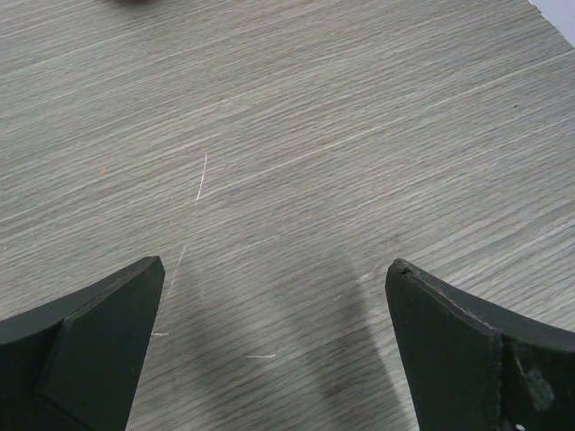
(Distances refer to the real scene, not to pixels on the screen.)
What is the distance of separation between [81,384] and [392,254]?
0.142 m

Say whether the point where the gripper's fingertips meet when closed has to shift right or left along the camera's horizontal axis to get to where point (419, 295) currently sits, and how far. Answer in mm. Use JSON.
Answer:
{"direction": "right", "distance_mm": 45}

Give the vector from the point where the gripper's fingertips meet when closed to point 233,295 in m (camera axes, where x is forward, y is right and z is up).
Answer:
(0.031, -0.019, -0.018)

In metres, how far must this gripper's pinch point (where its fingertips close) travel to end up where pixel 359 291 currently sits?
0.054

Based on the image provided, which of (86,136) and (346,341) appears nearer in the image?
(346,341)

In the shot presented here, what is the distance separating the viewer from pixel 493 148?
0.694 feet

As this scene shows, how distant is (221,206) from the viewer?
0.649 ft

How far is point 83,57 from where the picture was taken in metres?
0.236

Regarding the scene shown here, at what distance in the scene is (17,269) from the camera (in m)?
0.184

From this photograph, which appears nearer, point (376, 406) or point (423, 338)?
point (423, 338)

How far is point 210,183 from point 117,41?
4.72 inches

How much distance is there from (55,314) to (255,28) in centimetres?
21.4

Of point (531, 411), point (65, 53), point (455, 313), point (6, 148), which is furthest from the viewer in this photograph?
point (65, 53)

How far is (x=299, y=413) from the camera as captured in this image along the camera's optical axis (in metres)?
0.161

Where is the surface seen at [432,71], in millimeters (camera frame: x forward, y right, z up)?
(232, 86, 85)

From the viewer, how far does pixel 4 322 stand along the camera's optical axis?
85mm

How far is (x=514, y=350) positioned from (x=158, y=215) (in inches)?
6.56

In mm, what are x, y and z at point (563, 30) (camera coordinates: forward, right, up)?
(245, 172, 115)

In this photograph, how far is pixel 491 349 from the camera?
76mm

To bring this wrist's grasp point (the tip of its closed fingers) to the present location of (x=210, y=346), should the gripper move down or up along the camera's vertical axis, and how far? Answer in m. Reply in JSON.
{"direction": "down", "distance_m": 0.038}

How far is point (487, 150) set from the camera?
0.692ft

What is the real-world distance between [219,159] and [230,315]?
8.3 centimetres

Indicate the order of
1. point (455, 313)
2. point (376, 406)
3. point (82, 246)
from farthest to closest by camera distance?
point (82, 246), point (376, 406), point (455, 313)

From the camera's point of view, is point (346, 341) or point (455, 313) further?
point (346, 341)

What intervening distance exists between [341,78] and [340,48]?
0.023 meters

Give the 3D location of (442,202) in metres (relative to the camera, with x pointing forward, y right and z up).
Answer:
(0.199, 0.079, 0.007)

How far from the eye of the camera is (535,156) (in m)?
0.210
